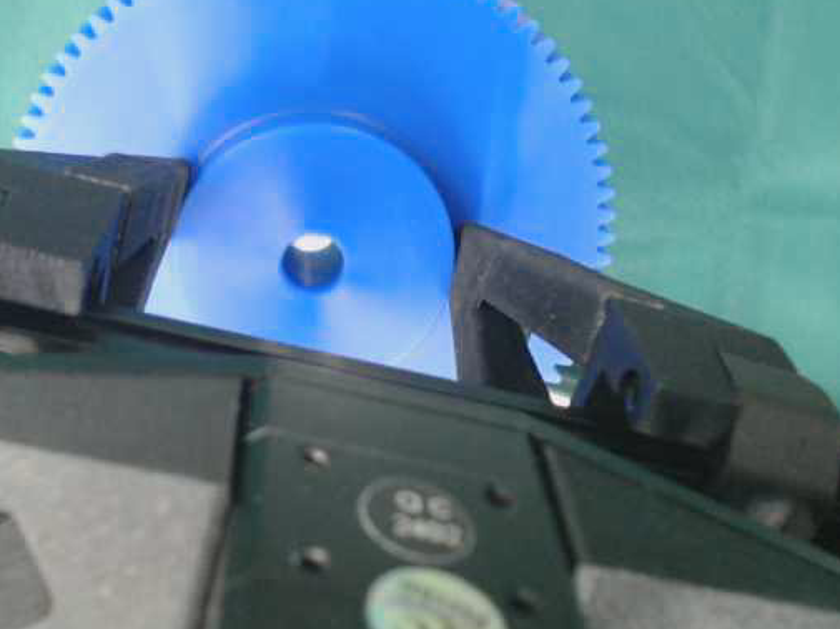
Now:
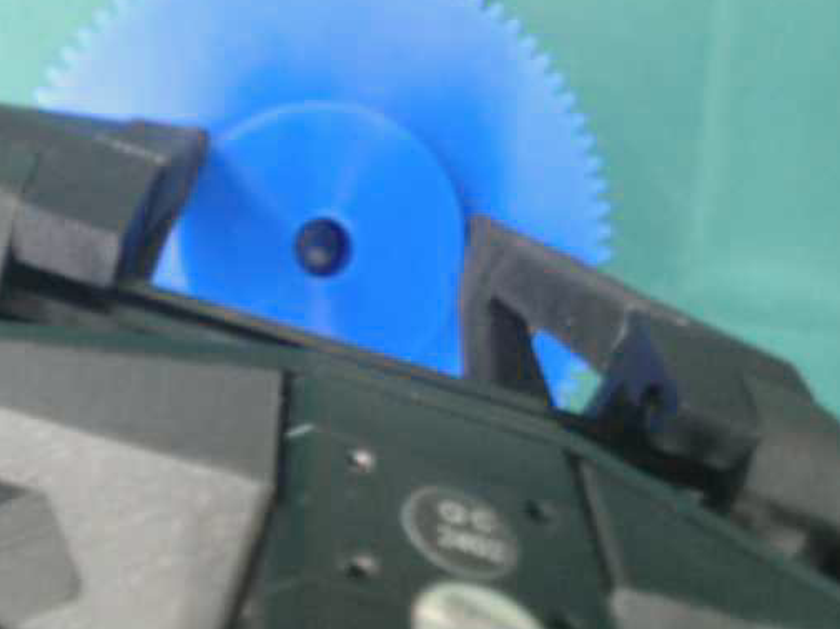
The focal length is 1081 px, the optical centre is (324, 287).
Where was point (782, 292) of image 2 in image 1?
[799, 205]
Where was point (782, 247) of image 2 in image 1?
[803, 163]
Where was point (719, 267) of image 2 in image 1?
[741, 182]
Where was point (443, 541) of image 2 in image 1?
moved
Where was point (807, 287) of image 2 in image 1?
[823, 200]
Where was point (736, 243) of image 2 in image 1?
[758, 160]
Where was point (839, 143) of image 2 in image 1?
out of view
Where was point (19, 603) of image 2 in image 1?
moved
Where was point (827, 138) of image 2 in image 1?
out of view
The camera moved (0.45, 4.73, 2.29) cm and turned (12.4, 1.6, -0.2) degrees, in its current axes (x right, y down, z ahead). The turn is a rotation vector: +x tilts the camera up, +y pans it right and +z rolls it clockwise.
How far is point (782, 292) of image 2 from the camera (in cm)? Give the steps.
Match in image 1: (799, 205)
Lens distortion: small
Corrected for the turn = (799, 205) rotated by (-12.4, -1.6, 0.2) degrees = (766, 441)
Shift in y = 441 - 292 = 149 px
Pixels from centre = 441 - 287 = 154 px
Depth = (focal length × move down - pixels from centre × move ahead) / shift = (1081 × 4.73 - 154 × 2.29) / 149 = (5113.13 - 352.66) / 149 = 4760.47 / 149 = 31.9 cm
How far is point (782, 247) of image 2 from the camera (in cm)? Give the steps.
Match in image 1: (803, 163)
Lens distortion: small
Corrected for the turn = (803, 163) rotated by (-12.4, -1.6, 0.2) degrees = (767, 400)
Shift in y = 400 - 247 = 153 px
Pixels from centre = 400 - 287 = 113 px
Depth = (focal length × move down - pixels from centre × move ahead) / shift = (1081 × 4.73 - 113 × 2.29) / 153 = (5113.13 - 258.77) / 153 = 4854.36 / 153 = 31.7 cm
